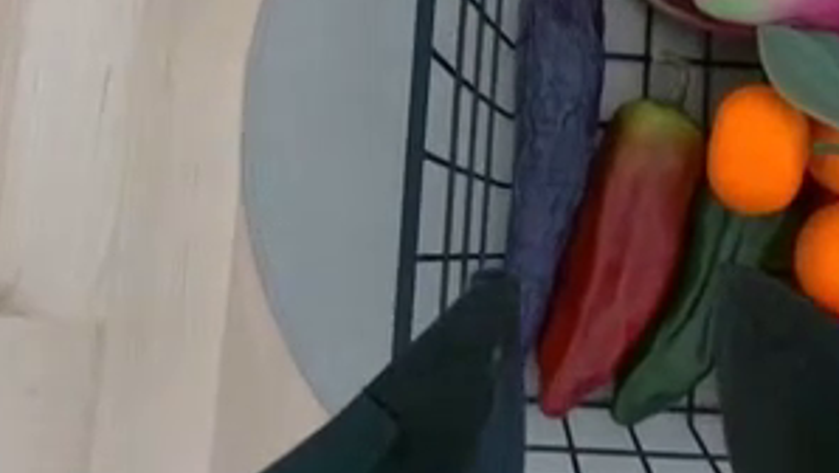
<question>Tell me how wide the red pepper @ (623, 254) is. I need it in m. No need to be exact. Answer in JSON.</question>
<answer>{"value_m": 0.04}</answer>
<question>Depth of the red pepper @ (623, 254) from the viewer, in m? No need to be exact. Answer in JSON.</question>
<answer>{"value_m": 0.34}</answer>
<question>In the real world, how long is the red pepper @ (623, 254), in m? No need to be exact. Answer in JSON.</question>
<answer>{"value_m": 0.12}</answer>
